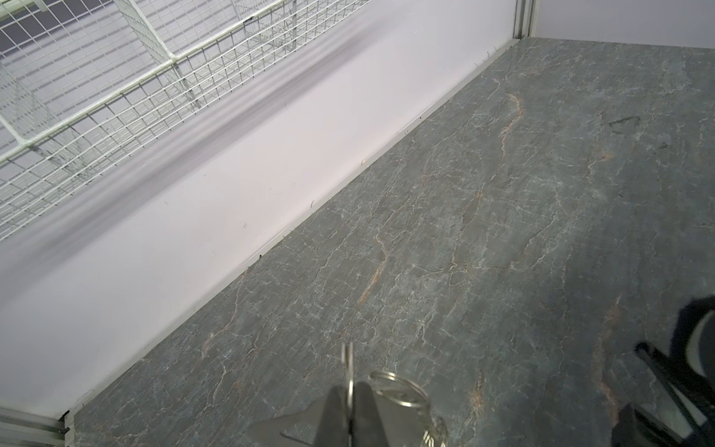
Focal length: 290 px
Which is nearer to the camera, would you say: the point at (564,316) or the point at (128,266)? -> The point at (564,316) is closer.
what depth is the point at (406,5) at
Measure in meters. -> The point at (406,5) sits about 0.543 m away.
Under 0.2 m from the camera, the point at (651,133)? -> No
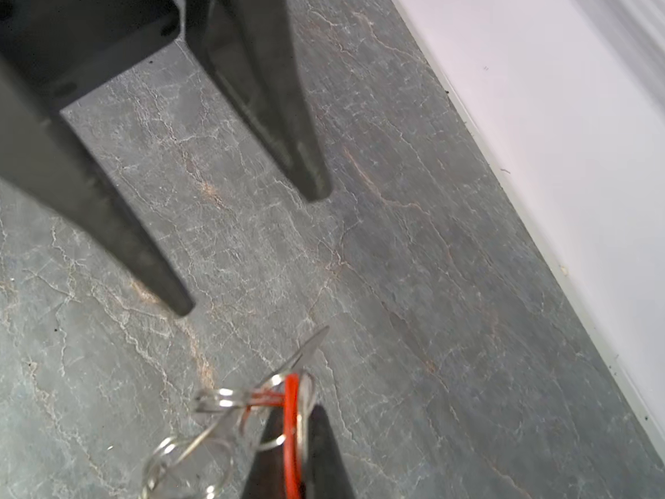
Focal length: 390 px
Which is nearer to the camera, would you say: the point at (528,86) or the point at (3,334)? -> The point at (3,334) is closer.
what depth is the point at (497,236) at
Measure in meters. -> The point at (497,236) sits about 0.483 m away.
Under 0.5 m from the camera, the point at (93,497)? -> Yes
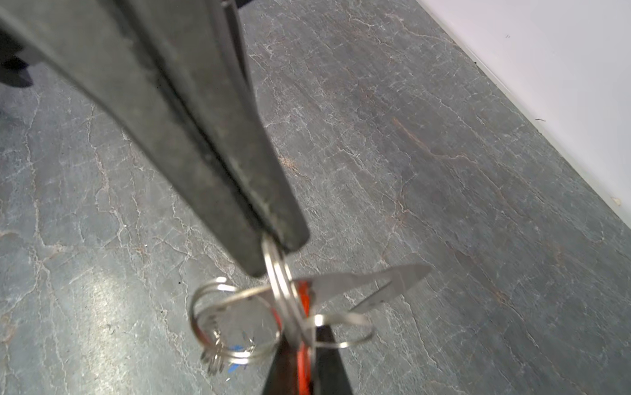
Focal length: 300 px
Which is nearer to the camera, would you say: the point at (511,160) or the point at (468,305)? -> The point at (468,305) is closer.
what depth is the point at (177,246) at
Measure in meters. -> The point at (177,246) sits about 0.325 m away.
Under 0.2 m from the camera, the point at (89,285)? -> No
